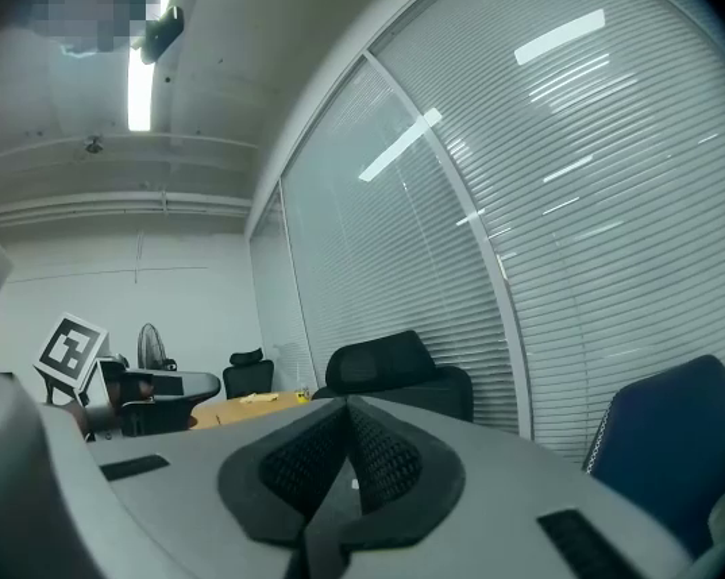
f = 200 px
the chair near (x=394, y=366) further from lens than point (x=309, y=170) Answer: no
